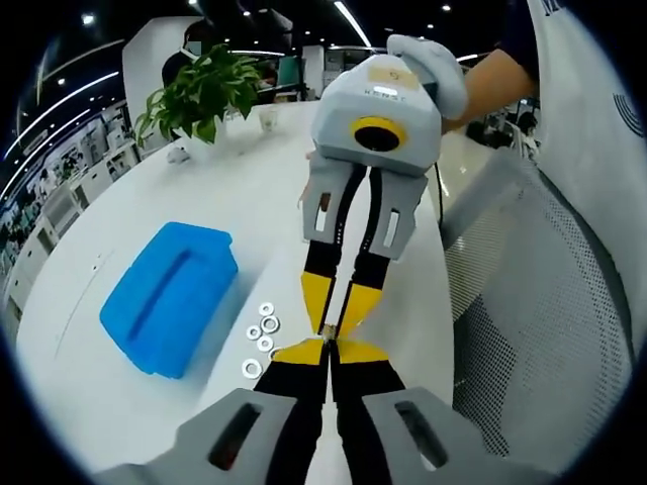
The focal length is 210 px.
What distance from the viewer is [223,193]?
0.375 m

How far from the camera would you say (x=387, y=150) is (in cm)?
10.0

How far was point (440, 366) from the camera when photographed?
0.154m

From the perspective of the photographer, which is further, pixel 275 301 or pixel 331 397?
pixel 275 301

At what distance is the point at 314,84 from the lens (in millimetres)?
4878

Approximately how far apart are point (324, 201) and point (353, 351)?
97mm

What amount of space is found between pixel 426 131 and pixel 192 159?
0.725 metres

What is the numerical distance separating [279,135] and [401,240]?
65.9 cm

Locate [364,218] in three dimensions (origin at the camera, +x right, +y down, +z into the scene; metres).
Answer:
(0.054, -0.037, 0.310)

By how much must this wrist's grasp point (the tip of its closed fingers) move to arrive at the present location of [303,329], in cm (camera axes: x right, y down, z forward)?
(-2.6, 2.3, 7.4)

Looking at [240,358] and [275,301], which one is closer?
[240,358]

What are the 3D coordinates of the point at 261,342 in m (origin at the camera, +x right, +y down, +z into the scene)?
(-0.062, 0.092, 0.178)

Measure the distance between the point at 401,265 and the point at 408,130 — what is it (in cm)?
18.6

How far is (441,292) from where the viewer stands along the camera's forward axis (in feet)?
0.700

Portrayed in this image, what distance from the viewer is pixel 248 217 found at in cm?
31.7

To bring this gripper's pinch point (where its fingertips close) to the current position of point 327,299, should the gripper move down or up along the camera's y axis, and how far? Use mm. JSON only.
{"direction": "up", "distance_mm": 20}

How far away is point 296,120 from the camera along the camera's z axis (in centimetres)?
82.8

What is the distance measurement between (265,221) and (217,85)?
411 mm

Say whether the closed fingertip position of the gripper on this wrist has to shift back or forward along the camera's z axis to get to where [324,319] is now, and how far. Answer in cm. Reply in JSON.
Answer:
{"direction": "forward", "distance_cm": 3.0}

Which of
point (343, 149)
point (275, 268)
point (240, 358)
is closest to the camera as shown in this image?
point (343, 149)

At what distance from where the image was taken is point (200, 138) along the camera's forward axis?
441 millimetres

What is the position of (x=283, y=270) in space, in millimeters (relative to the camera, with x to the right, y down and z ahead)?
(-51, 31, 242)

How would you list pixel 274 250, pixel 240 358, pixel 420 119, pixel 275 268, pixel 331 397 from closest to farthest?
pixel 420 119
pixel 331 397
pixel 240 358
pixel 275 268
pixel 274 250

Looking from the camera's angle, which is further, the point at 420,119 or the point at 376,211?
the point at 376,211

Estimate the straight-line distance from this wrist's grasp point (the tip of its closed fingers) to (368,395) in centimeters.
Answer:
6.2

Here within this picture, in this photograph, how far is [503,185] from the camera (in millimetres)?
194

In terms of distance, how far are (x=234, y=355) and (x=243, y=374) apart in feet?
0.071
